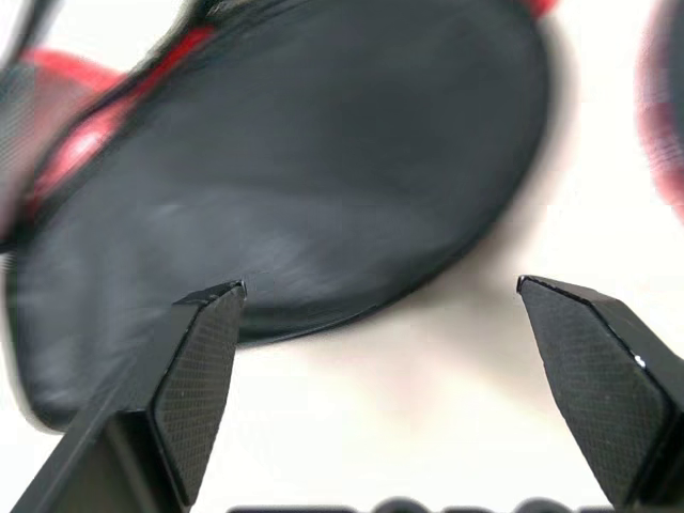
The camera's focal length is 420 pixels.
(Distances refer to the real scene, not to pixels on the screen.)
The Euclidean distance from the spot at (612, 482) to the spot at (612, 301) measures 3.1 cm.
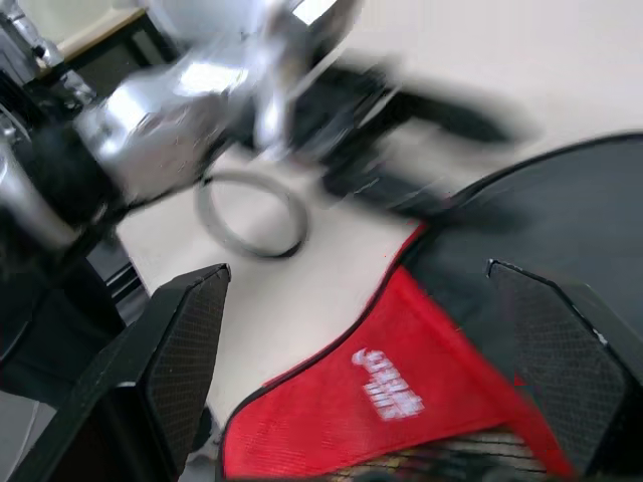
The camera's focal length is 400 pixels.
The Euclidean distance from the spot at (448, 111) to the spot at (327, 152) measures 7.3 cm.
